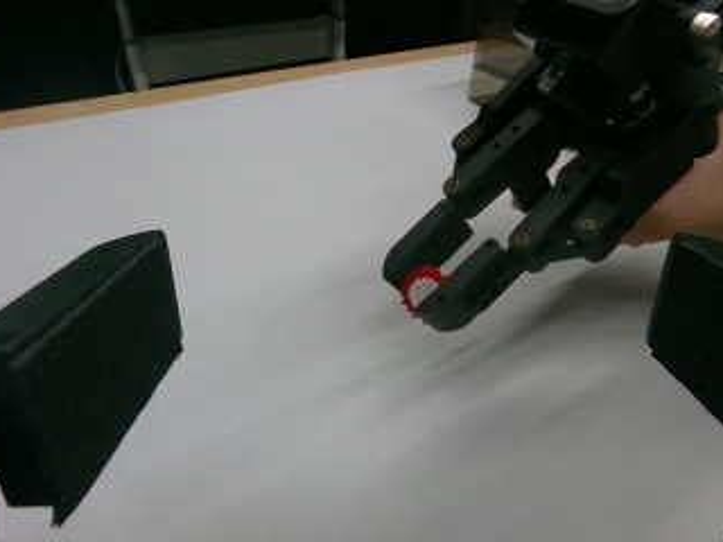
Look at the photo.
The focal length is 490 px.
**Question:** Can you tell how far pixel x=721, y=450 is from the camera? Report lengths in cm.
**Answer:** 20.3 cm, roughly.

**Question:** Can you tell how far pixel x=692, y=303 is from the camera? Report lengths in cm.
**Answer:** 8.0 cm, roughly.

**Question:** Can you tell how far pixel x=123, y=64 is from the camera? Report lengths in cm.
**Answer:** 154.9 cm, roughly.

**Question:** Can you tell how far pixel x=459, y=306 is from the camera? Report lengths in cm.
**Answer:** 18.6 cm, roughly.

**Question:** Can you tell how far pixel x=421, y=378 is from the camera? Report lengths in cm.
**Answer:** 23.0 cm, roughly.

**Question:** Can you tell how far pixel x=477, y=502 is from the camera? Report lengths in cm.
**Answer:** 18.4 cm, roughly.

